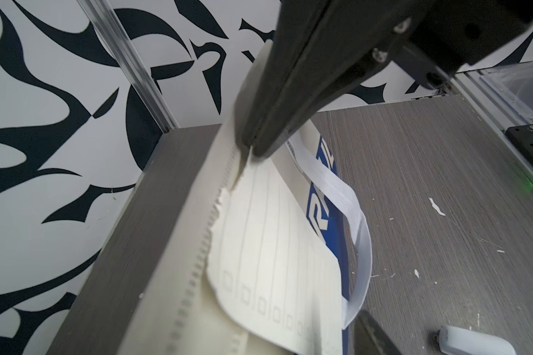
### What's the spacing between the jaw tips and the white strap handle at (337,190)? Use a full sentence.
Measured from the fingertips, the white strap handle at (337,190) is 9.5 centimeters away.

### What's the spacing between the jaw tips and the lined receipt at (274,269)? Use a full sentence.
Measured from the fingertips, the lined receipt at (274,269) is 2.3 centimeters away.

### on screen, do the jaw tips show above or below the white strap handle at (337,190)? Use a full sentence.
The jaw tips appear below the white strap handle at (337,190) in the photo.

